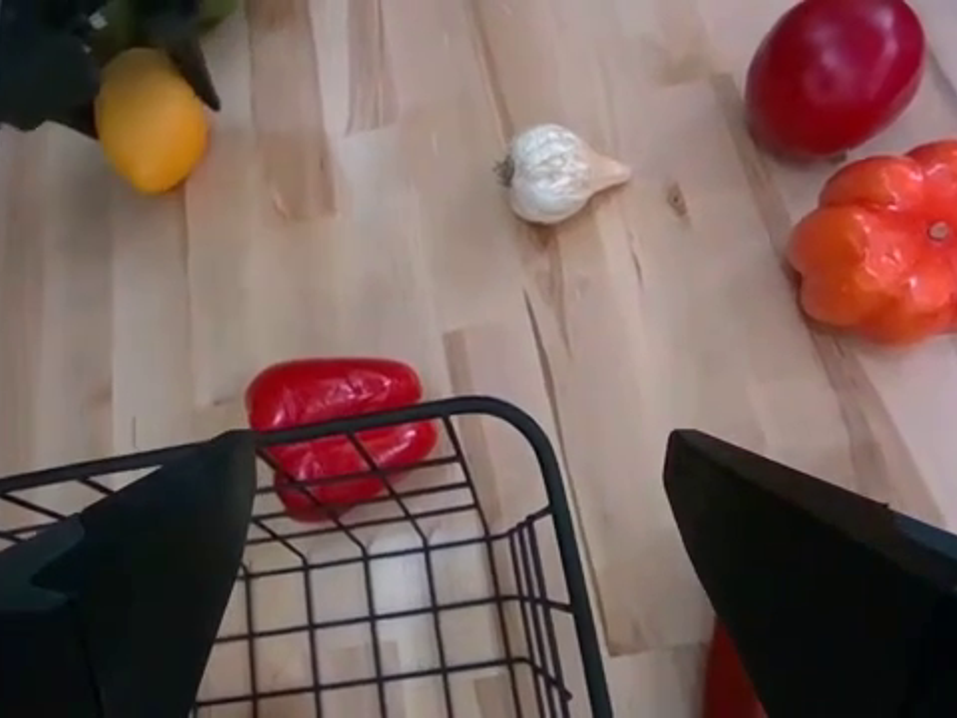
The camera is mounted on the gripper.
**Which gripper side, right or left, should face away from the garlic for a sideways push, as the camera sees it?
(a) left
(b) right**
(a) left

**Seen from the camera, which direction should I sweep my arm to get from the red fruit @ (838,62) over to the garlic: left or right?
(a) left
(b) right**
(a) left

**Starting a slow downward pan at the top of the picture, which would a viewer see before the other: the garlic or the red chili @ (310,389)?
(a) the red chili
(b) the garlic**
(b) the garlic

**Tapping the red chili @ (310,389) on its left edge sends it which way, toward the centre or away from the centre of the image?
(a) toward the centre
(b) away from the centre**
(a) toward the centre

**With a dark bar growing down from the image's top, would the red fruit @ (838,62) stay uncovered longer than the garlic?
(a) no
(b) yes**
(a) no

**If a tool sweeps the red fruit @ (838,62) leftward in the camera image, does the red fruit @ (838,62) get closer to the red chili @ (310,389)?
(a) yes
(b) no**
(a) yes

